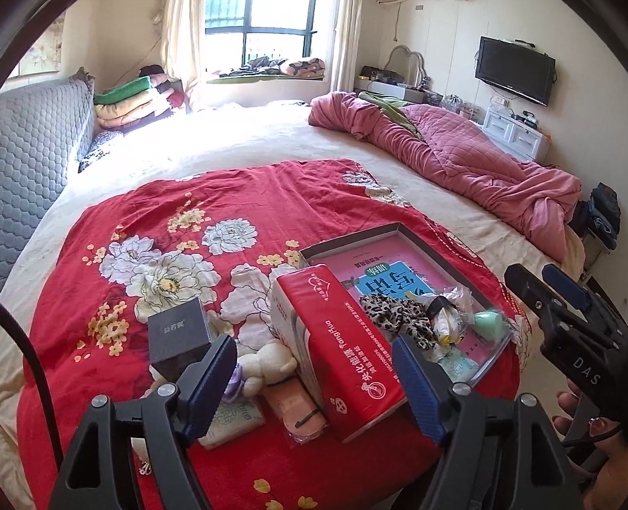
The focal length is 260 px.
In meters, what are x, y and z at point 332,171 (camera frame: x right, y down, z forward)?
(0.051, -0.234, 0.687)

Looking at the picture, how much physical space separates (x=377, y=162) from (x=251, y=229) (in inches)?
22.04

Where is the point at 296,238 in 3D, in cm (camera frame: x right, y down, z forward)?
(-3.2, -3.0, 46.0)

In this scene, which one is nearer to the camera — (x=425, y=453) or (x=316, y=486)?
(x=316, y=486)

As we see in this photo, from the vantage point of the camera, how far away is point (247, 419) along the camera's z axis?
21.0 cm

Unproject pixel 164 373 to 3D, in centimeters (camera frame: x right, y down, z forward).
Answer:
(-15.9, 12.3, 21.4)

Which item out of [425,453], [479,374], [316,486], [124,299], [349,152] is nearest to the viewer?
[316,486]

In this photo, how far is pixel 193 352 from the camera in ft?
0.72

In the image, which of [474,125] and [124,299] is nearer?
[124,299]

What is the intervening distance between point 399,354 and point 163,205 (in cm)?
56.6

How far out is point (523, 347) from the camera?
311 millimetres

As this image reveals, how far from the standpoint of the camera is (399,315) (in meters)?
0.27

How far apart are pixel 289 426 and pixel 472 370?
224 millimetres

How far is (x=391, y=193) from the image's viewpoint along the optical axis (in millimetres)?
643

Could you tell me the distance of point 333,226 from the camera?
1.601 feet

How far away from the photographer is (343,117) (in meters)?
1.00

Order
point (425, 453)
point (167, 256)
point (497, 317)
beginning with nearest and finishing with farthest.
point (425, 453)
point (497, 317)
point (167, 256)

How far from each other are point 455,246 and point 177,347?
50.3 cm

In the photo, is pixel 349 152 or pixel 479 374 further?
pixel 349 152

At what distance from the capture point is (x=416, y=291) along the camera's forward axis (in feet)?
1.24

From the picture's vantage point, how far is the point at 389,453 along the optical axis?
0.20 metres

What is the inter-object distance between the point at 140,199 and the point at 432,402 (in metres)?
0.67

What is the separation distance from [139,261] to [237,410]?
338 millimetres
